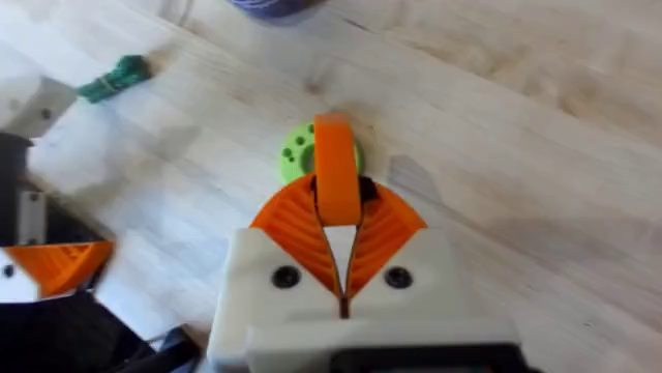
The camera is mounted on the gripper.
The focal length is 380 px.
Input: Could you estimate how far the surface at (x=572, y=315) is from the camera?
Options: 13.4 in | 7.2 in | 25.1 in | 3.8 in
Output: 13.4 in
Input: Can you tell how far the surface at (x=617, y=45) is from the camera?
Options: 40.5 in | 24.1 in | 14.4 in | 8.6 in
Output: 14.4 in
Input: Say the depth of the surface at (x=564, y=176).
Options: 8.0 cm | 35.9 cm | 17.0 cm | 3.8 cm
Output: 35.9 cm
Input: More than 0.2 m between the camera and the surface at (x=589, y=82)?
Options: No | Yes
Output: Yes
